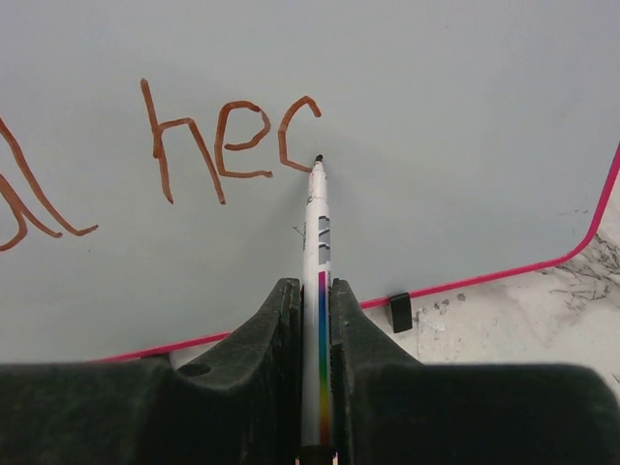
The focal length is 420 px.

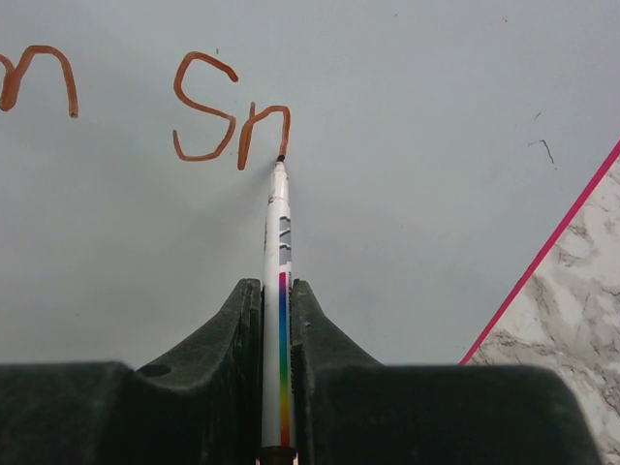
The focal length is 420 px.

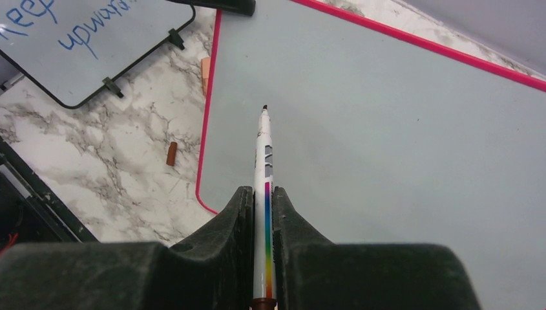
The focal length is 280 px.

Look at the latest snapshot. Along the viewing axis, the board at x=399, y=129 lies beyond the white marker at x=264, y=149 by 3.6 in.
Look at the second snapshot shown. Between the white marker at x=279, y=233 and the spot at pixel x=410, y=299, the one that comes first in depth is the white marker at x=279, y=233.
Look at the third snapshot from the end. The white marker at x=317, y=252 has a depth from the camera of 5.9 in.
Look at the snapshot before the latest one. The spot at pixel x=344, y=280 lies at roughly 9.7 in from the camera.
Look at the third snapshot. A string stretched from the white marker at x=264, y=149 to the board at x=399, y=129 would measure 5.9 in.
